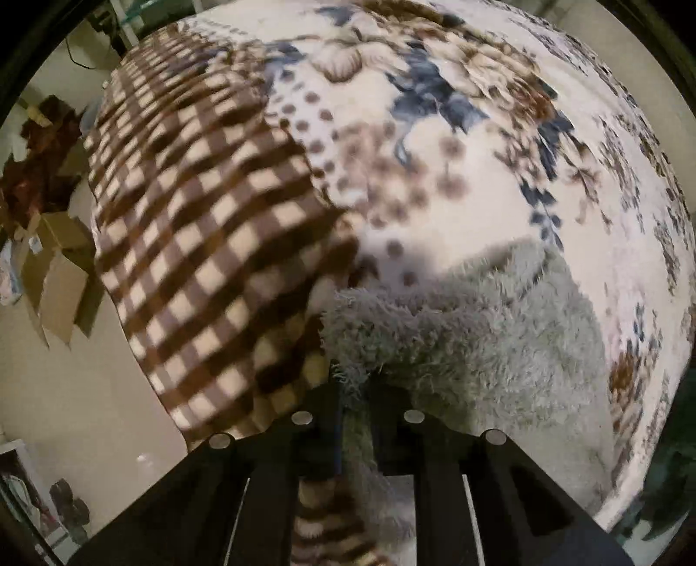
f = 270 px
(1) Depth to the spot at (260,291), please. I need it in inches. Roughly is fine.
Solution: 6
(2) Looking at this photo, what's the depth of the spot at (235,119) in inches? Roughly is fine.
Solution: 6
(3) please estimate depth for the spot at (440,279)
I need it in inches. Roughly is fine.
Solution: 7
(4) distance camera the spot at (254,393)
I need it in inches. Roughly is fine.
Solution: 6
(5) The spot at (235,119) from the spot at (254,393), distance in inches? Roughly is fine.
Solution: 8
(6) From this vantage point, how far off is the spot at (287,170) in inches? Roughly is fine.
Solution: 6
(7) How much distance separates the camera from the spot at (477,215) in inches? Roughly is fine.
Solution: 7
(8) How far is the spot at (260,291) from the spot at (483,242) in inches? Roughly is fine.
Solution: 6
